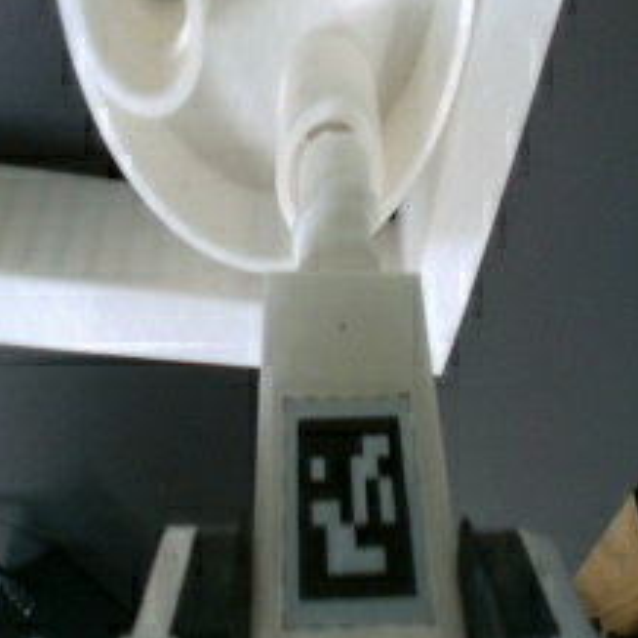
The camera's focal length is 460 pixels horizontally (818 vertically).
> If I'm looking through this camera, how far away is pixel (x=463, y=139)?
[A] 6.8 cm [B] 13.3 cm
B
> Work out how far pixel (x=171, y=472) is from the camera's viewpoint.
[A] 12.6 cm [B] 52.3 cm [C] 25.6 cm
C
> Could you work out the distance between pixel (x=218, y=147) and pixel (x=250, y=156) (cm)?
1.1 cm
